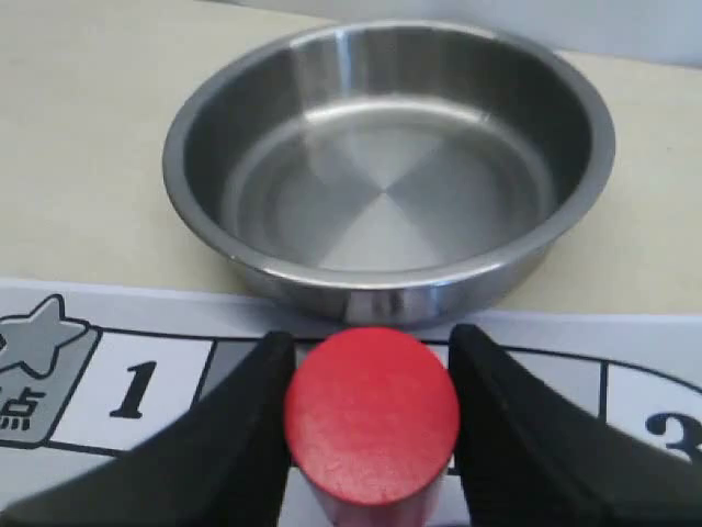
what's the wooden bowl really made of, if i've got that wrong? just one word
metal
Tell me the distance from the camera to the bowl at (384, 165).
~27.2 cm.
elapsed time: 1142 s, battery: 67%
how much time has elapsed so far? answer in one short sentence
the elapsed time is 1142 s.
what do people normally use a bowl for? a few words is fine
holding food or liquids
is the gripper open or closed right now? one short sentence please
it's closed around a red object with a round top.
